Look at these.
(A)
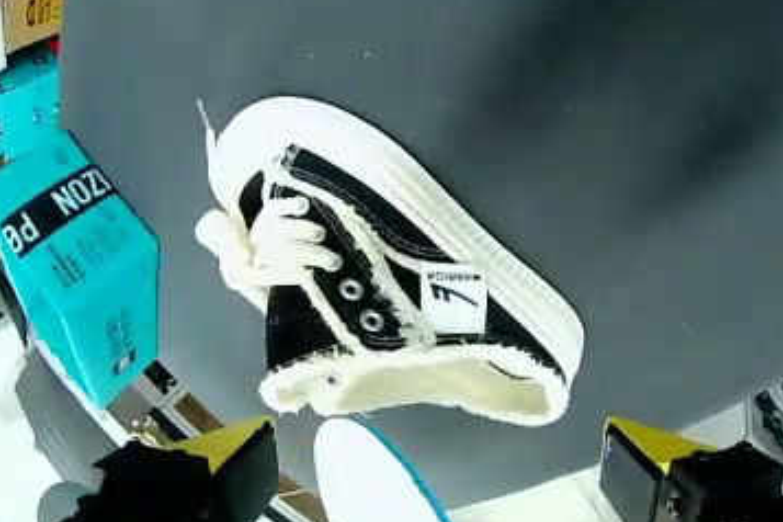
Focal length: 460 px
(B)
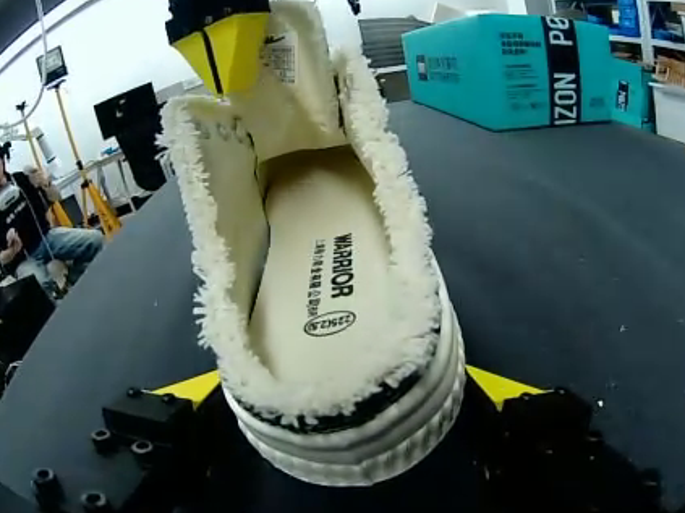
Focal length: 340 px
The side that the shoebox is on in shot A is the left.
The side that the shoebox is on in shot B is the right.
